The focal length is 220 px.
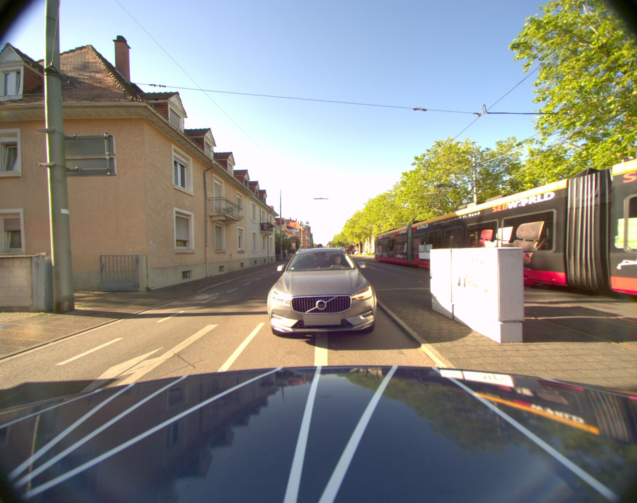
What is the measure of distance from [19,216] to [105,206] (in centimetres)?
364

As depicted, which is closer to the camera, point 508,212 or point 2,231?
point 508,212

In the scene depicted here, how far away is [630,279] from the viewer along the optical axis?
4.99 meters

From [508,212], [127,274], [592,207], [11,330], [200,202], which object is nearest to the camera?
[11,330]

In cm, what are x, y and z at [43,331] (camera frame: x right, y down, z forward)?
(-626, 175, 506)

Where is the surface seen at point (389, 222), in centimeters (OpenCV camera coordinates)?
(1524, -696, 4885)

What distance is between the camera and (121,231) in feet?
30.3

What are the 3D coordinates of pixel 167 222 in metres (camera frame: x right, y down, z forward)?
(-7.22, -1.48, 10.62)

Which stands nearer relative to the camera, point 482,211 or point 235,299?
point 235,299

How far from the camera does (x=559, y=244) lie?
648cm

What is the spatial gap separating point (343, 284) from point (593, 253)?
6.64m

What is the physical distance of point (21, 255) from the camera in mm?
9293

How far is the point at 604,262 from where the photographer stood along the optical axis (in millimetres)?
5421

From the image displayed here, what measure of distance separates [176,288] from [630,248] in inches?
592

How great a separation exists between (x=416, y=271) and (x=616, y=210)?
33.5 feet

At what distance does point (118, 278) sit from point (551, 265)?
15318 millimetres

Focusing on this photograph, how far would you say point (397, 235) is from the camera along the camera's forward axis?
19.4 meters

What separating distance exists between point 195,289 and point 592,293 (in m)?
13.5

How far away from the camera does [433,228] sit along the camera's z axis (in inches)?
528

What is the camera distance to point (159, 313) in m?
6.75

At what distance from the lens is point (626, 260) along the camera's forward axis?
196 inches

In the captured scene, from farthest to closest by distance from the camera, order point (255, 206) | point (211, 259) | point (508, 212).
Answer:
1. point (255, 206)
2. point (211, 259)
3. point (508, 212)

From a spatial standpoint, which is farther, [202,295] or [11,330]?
[202,295]
